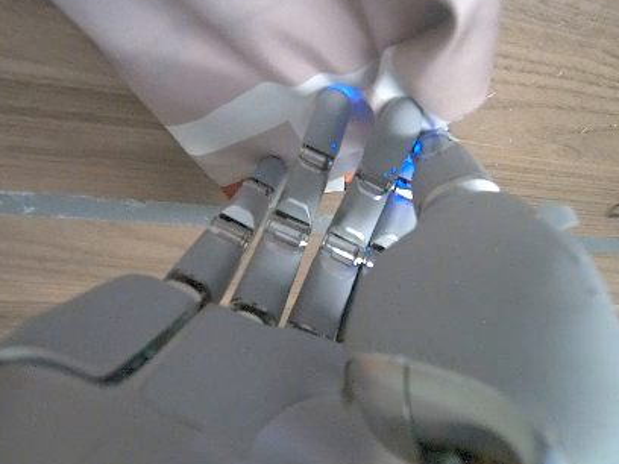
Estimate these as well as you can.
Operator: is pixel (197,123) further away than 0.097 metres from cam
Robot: yes
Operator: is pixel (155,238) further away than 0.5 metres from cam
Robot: no
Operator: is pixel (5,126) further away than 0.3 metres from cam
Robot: no
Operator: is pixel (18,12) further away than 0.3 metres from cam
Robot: no
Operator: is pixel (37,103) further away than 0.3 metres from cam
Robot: no
